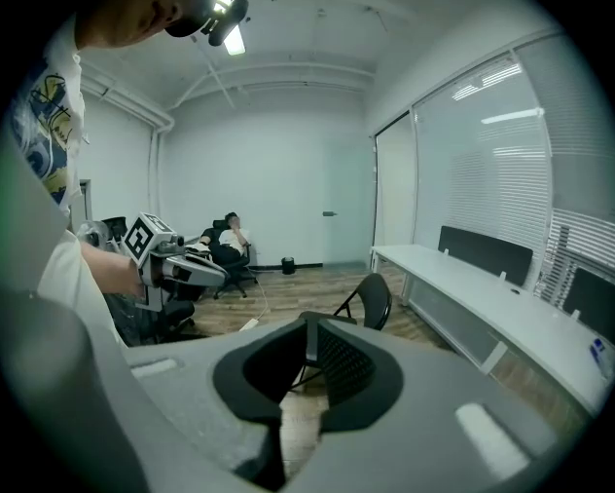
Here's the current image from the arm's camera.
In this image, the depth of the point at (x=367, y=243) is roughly 241 cm.
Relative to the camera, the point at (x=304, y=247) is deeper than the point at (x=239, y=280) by 47 cm.
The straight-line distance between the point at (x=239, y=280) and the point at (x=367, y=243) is 215 cm.
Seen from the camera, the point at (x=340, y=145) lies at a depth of 204 cm.
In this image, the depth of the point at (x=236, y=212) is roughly 232 cm.
